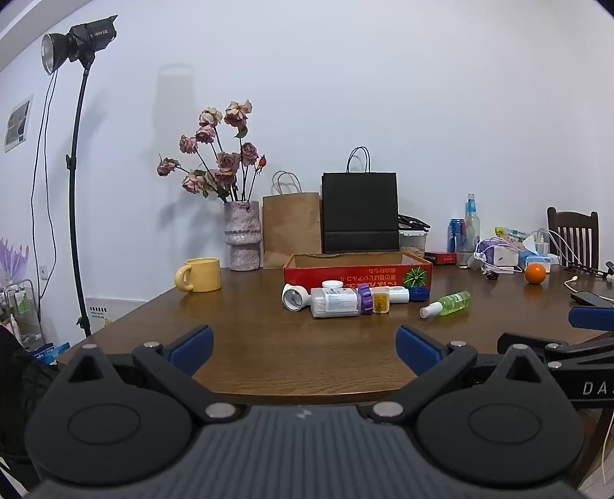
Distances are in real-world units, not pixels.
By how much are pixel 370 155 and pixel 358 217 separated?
267mm

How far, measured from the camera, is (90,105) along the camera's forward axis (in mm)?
1012

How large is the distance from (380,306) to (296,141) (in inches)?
29.56

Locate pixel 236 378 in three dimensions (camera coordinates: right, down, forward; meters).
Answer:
(-0.080, 0.141, 0.305)

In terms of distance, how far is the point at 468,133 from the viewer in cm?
97.2

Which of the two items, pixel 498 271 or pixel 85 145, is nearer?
pixel 498 271

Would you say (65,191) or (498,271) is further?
(65,191)

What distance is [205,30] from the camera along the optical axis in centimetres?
95.1

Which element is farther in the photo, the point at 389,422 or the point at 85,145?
the point at 85,145

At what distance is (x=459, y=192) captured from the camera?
3.311 feet

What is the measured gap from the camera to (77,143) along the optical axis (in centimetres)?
104.1

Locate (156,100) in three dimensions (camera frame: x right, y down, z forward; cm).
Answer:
(-65.9, -69.0, 100.6)

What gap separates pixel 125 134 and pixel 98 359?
1357 millimetres

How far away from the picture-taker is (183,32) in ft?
3.126

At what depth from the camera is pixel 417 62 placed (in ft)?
3.086

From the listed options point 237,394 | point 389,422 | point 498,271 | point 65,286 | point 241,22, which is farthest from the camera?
point 65,286

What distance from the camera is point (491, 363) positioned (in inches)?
3.09

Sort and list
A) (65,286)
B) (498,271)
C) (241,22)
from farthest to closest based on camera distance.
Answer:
(65,286)
(241,22)
(498,271)

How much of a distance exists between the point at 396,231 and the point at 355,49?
2.560 feet

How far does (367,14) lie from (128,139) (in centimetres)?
121.3

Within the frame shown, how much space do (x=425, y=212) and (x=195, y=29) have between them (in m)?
1.323

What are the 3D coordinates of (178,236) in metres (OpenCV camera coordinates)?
(-0.516, -0.081, 1.083)

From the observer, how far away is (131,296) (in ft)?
3.701
